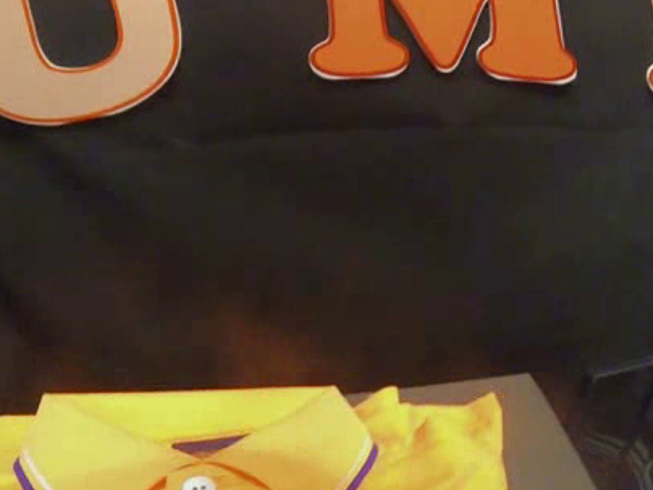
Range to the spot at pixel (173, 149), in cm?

Approximately 62.1 cm

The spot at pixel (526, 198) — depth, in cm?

Approximately 71.7 cm

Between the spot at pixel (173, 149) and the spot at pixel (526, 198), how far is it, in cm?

Approximately 48.6 cm

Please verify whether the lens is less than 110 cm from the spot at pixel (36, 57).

Yes

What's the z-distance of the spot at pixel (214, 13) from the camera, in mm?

Approximately 552 mm

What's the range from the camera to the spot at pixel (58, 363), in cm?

Approximately 74.1 cm

